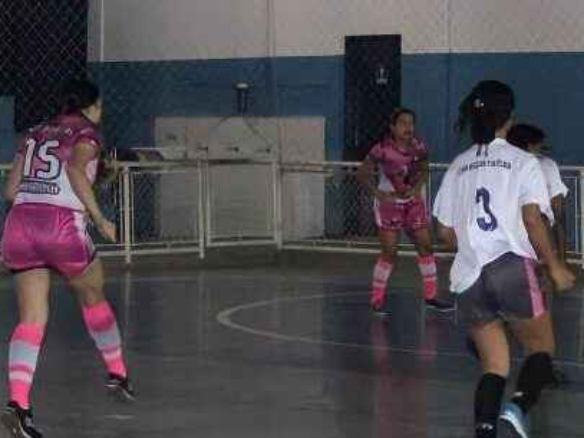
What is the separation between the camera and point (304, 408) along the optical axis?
12329 mm

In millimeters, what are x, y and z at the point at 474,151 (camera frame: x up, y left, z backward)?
(336, -909, -10509)

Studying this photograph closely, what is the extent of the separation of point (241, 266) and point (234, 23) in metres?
4.50

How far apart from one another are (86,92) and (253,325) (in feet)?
20.0

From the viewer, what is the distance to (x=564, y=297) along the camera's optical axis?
20432mm

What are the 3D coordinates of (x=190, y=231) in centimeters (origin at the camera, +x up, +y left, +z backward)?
(-16, 129, -2658)

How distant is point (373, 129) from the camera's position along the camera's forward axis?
1060 inches

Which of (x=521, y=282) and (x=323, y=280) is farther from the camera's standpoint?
(x=323, y=280)

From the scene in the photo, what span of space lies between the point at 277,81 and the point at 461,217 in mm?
17530

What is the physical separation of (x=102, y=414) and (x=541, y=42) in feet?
46.0

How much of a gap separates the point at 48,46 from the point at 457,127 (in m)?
18.0

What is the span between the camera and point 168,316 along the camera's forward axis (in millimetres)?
18366

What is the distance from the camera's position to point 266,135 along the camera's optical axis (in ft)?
90.8

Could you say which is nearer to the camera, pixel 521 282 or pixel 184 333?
pixel 521 282

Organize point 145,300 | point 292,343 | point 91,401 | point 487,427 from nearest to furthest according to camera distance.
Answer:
point 487,427 < point 91,401 < point 292,343 < point 145,300

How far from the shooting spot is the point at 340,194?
1027 inches

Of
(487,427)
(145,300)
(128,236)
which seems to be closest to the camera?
(487,427)

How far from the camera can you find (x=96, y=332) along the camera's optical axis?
12357mm

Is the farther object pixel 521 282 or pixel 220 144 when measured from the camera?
pixel 220 144

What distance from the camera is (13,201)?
38.7 ft

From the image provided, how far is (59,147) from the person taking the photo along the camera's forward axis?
11.5 metres

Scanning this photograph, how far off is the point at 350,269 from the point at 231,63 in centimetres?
473

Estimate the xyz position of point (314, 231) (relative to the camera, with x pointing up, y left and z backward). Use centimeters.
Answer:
(-16, -29, -2639)
